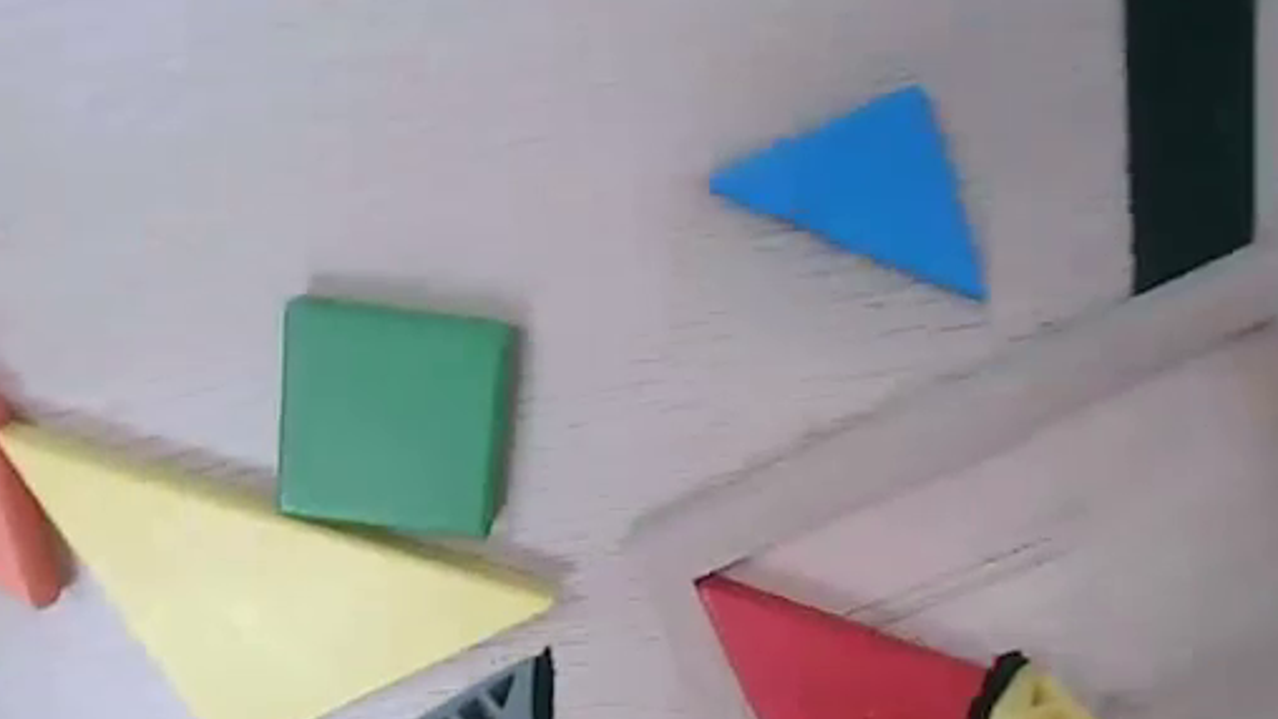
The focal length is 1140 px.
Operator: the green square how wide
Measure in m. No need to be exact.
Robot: approximately 0.03 meters
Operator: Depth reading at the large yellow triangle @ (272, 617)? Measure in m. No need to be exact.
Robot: approximately 0.20 meters
